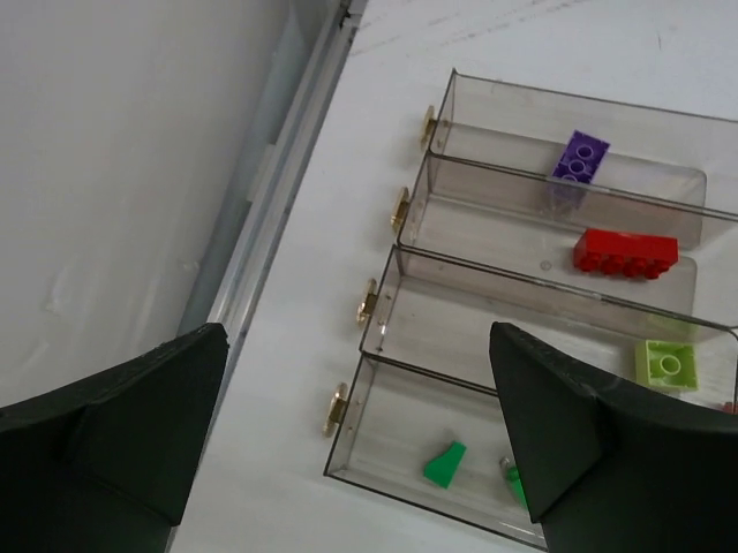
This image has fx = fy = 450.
Annotating this image, I draw a line starting at the gripper and ending at the purple lego at (585, 150). Does it head right or left? Format: JSON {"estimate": "right"}
Compared with the green lego at (664, 363), does the purple lego at (585, 150) have more room between it and the photo's bottom edge? Format: JSON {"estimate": "yes"}
Which direction of camera yaw, right or left, would bring the green lego at (664, 363) closer to the middle of the image? Format: JSON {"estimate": "right"}
